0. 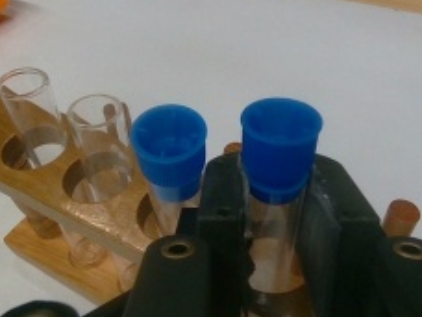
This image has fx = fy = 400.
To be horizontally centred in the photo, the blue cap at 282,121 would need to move left.
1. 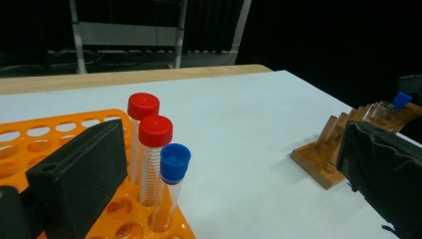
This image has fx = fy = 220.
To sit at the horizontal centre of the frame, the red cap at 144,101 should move right.
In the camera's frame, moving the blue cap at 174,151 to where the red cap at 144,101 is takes 2.4 centimeters to the left, 2.9 centimeters up and 2.6 centimeters forward.
